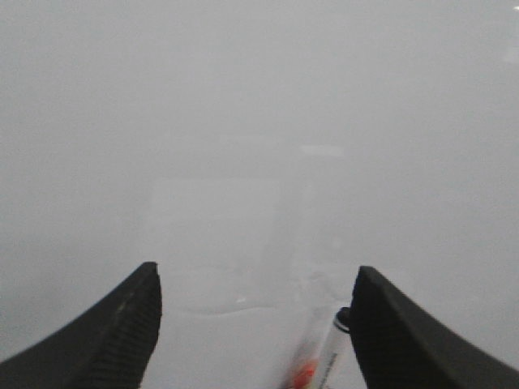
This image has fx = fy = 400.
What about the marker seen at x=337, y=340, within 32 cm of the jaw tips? yes
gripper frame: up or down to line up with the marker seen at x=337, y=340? down
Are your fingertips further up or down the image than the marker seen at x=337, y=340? up
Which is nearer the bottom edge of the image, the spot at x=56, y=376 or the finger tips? the spot at x=56, y=376
